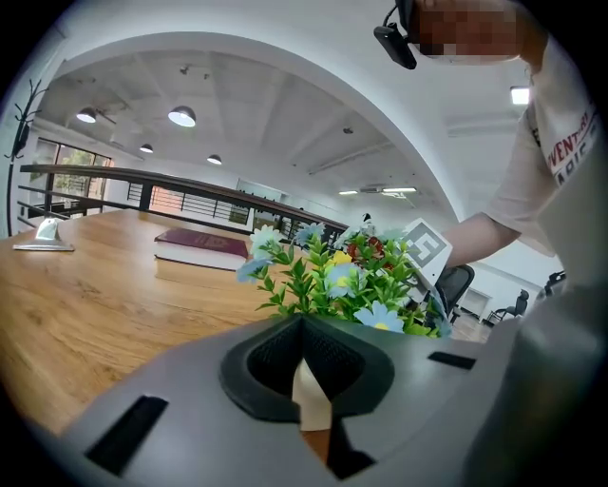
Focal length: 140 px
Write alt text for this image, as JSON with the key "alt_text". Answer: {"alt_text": "Wide-angle view over a gripper towards colourful flowers and a wooden table, with a person standing at the right"}
how about pixel <336, 225>, is it farther than 2m from the camera Answer: No
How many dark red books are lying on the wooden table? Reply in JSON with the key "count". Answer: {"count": 1}
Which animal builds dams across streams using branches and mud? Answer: Beavers build dams across streams using branches and mud.
How far does the camera sit from the dark red book at pixel <201, 246>? Tell me briefly. Answer: Roughly 0.298m.
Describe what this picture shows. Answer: A fisheye view from a gripper shows a wooden table with a book on it, a bunch of artificial-looking flowers in front of the gripper, and a person in a white T-shirt on the right, in a bright room with a white ceiling.
Can you see whether pixel <222, 273> or pixel <241, 195> is farther from the camera? Tell me briefly. Answer: Pixel <241, 195>, I'd say.
